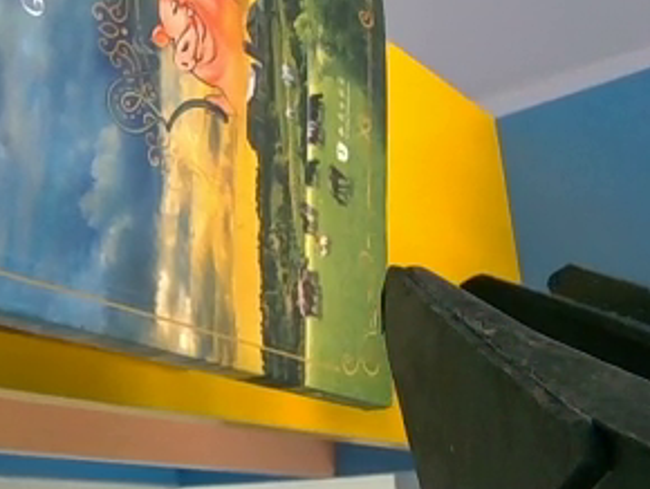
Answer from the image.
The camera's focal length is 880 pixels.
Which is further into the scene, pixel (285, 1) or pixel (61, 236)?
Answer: pixel (285, 1)
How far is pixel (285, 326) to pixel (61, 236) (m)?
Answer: 0.06 metres
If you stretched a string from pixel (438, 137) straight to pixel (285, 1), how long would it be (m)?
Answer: 0.26 metres
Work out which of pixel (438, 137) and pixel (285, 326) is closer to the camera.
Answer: pixel (285, 326)
